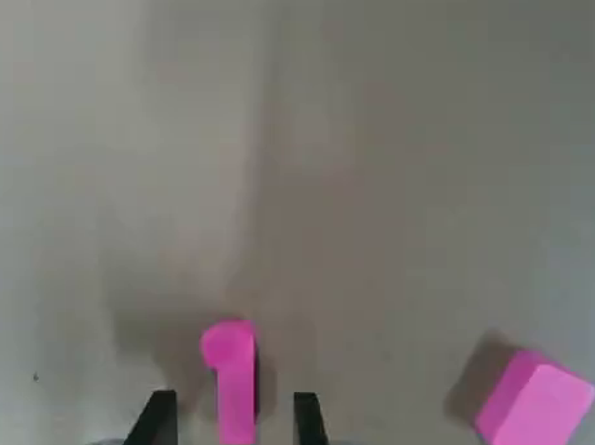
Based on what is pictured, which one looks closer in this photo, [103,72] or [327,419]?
[103,72]

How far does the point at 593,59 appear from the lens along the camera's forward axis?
0.531 feet

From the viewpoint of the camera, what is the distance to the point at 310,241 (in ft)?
0.524

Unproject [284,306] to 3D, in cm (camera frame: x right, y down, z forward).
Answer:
(-0.4, 2.7, 16.1)

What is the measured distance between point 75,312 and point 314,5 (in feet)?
0.392

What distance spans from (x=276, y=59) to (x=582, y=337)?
13.6 cm

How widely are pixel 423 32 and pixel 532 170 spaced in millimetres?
55

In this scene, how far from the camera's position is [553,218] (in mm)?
167

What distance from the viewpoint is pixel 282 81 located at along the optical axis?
0.153 metres

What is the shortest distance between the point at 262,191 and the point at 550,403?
113 mm

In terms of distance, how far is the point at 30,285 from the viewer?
152 mm

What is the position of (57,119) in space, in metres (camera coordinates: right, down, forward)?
(-0.072, -0.031, 0.147)

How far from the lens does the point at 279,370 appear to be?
16.4cm

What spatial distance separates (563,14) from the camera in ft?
0.522

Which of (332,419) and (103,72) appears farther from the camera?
(332,419)

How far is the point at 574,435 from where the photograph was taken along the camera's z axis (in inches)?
6.98

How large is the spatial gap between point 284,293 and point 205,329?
28 mm

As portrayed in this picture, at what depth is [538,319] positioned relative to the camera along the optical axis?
0.560ft

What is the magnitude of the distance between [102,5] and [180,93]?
0.108ft

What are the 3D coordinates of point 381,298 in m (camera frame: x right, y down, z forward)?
(0.027, 0.025, 0.164)
